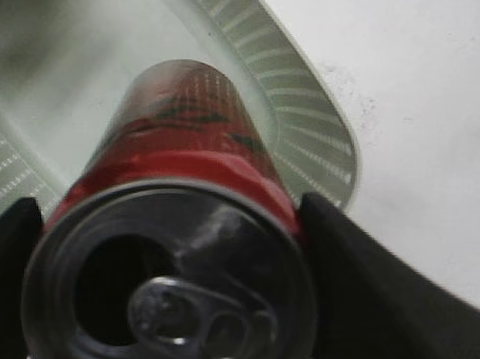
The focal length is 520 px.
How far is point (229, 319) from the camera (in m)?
0.10
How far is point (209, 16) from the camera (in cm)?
31.2
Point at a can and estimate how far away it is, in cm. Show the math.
Position in the image: (170, 295)
Edges: (47, 232), (299, 232)
Size in the image = 299 - 47 = 252 px
Real size ≈ 4.6 cm
Depth = focal length · real size / size in the image = 520 · 4.6 / 252 = 9.5 cm
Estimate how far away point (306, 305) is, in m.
0.10
